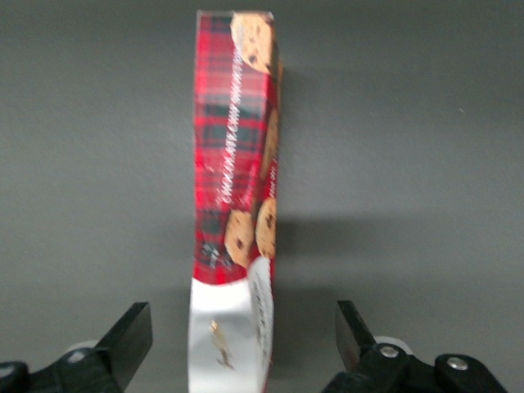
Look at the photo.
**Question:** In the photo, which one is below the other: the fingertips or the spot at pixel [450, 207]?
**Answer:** The fingertips.

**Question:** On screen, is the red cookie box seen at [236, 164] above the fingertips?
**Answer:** Yes.

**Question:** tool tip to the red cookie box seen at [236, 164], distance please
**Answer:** 2.8 in.

